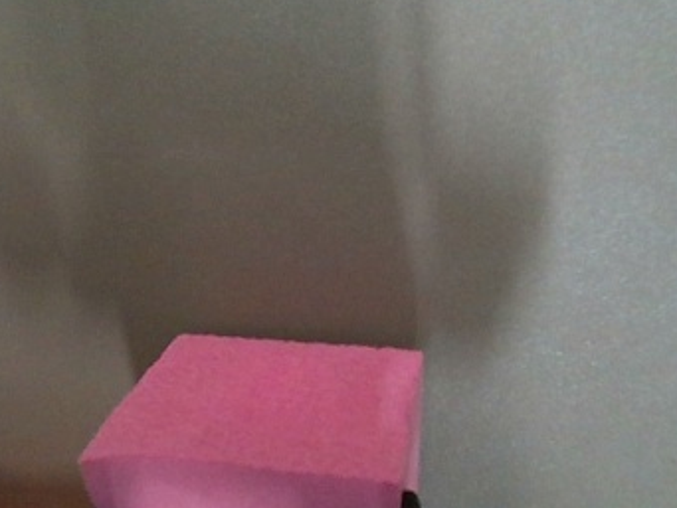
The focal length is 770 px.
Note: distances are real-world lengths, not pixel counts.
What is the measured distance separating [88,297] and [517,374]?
0.108m

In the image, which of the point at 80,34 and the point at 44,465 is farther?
the point at 44,465

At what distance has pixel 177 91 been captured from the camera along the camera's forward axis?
0.175m

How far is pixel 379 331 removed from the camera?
0.606 ft

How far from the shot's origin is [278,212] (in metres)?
0.180

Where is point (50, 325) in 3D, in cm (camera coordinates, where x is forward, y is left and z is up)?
(19.5, 7.4, -1.8)

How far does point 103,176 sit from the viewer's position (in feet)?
0.598

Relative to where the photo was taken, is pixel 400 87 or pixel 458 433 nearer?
pixel 400 87

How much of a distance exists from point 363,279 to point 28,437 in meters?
0.103

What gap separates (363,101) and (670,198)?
70 millimetres

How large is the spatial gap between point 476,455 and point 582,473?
0.086 feet

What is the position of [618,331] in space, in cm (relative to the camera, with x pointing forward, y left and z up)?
(17.8, -6.4, -1.8)

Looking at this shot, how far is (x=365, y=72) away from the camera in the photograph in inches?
6.65

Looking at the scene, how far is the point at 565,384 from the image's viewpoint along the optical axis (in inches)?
7.21

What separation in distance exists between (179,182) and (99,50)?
0.035 metres

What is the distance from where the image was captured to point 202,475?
0.422 feet

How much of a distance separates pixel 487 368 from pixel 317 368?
0.043 meters

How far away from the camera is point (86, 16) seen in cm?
17.3

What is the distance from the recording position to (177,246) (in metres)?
0.185

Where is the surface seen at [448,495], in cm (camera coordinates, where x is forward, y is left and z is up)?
(19.5, -2.8, -6.1)
